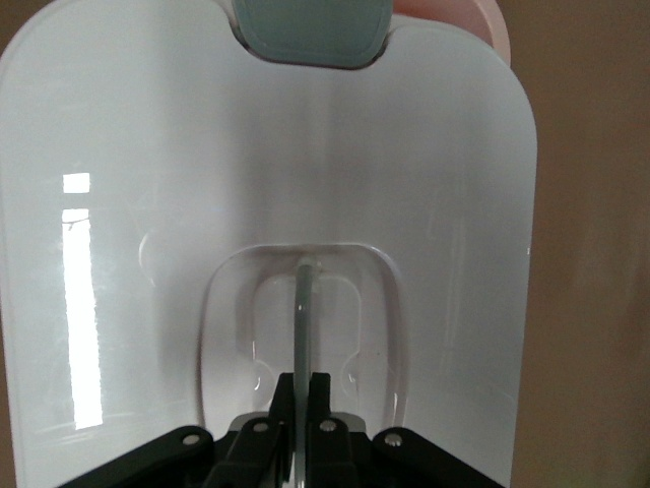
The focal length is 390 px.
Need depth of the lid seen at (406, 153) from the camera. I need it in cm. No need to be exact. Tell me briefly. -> The lid seen at (406, 153) is at a depth of 18 centimetres.
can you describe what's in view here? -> a glossy white plastic piece with rounded corners and a recessed middle fills most of the view, with a grey-green tab at its top edge. a bit of something pink peeks out behind it, and the black gripper is at the bottom. bright light is reflecting off the left side.
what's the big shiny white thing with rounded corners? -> looks like a white plastic lid
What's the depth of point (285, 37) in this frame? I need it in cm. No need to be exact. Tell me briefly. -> The camera sees point (285, 37) at a depth of 15 centimetres.
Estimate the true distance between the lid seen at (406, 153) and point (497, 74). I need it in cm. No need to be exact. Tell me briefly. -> The distance from the lid seen at (406, 153) to point (497, 74) is 5 centimetres.
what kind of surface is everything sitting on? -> it's a plain brown surface.
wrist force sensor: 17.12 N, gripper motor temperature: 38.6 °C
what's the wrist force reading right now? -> the wrist force sensor reads 17.12 N.
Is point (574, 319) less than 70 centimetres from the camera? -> Yes
